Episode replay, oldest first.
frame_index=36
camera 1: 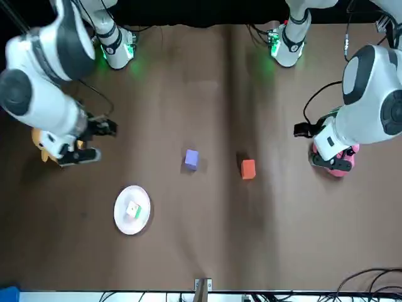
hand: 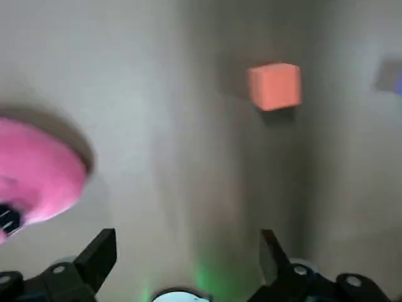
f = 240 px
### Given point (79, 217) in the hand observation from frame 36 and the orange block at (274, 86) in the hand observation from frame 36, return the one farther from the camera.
point (79, 217) in the hand observation from frame 36

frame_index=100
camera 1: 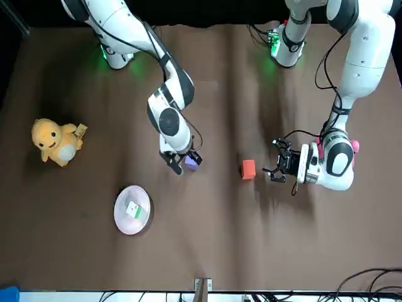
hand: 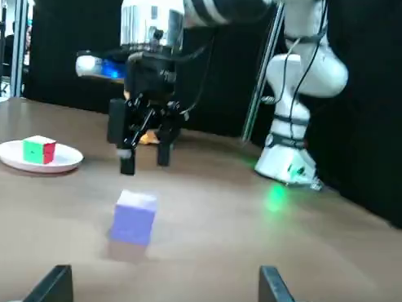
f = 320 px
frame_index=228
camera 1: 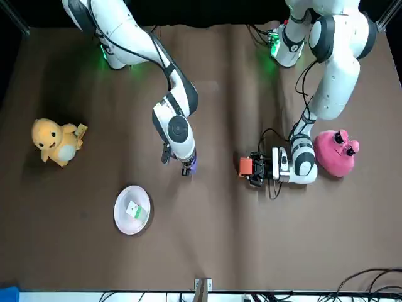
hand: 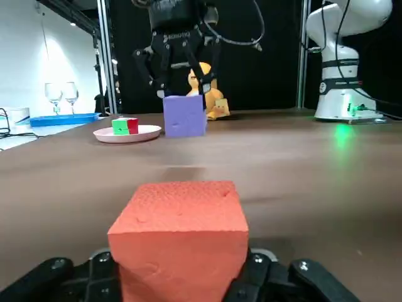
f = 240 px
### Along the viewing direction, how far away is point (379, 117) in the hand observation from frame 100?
~94.5 centimeters

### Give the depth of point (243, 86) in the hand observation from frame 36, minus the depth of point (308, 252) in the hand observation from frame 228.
25.6 centimeters

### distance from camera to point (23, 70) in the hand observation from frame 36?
~39.3 centimeters

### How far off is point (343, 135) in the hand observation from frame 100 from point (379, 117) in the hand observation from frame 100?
~13.8 centimeters

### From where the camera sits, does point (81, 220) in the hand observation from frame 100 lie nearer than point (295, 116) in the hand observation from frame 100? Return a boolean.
true

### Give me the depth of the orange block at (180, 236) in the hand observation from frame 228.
~10.3 centimeters

